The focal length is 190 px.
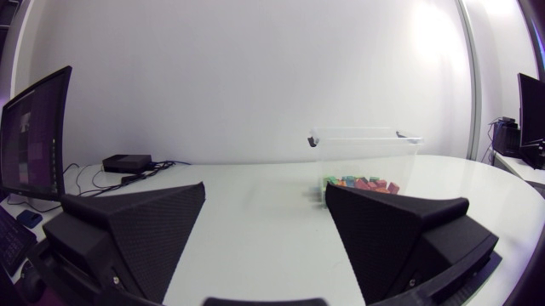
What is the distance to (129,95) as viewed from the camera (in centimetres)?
76.1

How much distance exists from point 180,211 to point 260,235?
32.1cm

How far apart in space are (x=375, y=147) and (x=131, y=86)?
1005mm

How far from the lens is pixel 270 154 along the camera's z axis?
0.814 metres

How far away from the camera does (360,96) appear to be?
767mm

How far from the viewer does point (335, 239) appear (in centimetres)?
31.7

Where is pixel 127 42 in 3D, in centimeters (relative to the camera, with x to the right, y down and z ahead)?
(-69.7, -48.7, 70.8)

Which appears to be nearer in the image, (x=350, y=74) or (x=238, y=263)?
(x=238, y=263)

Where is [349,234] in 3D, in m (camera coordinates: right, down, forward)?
(0.038, 0.043, 0.073)

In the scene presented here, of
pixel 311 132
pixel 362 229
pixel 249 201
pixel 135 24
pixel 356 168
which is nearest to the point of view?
pixel 362 229

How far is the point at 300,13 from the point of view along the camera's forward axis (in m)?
0.699

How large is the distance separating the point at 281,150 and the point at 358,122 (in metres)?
0.370

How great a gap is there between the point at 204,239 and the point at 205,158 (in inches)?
20.41

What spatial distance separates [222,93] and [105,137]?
0.729 metres

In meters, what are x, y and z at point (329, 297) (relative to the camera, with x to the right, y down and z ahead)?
(0.090, 0.220, 0.186)

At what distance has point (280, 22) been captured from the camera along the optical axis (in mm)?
709

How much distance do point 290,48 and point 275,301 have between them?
808 mm

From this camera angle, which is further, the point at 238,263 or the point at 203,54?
the point at 203,54

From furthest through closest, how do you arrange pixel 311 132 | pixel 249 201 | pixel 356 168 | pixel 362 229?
pixel 311 132
pixel 249 201
pixel 356 168
pixel 362 229

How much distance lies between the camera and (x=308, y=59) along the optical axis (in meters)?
0.740

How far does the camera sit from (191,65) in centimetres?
74.2

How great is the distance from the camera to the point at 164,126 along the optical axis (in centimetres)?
79.0

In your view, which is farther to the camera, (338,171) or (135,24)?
(135,24)
